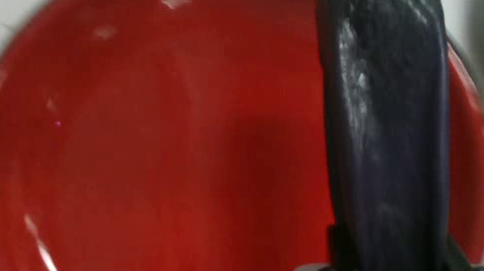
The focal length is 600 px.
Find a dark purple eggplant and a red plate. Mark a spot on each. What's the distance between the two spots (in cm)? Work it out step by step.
Dark purple eggplant: pixel (382, 46), depth ≈ 14.4 cm
Red plate: pixel (147, 141), depth ≈ 30.2 cm
Offset in the image plane ≈ 9.6 cm
Depth offset = 30.2 - 14.4 = 15.8 cm
Distance = sqrt(offset in the image plane^2 + depth offset^2) = sqrt(9.6^2 + 15.8^2) = 18.5 cm
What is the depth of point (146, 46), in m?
0.305
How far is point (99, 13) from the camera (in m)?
0.295
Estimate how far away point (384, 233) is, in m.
0.152
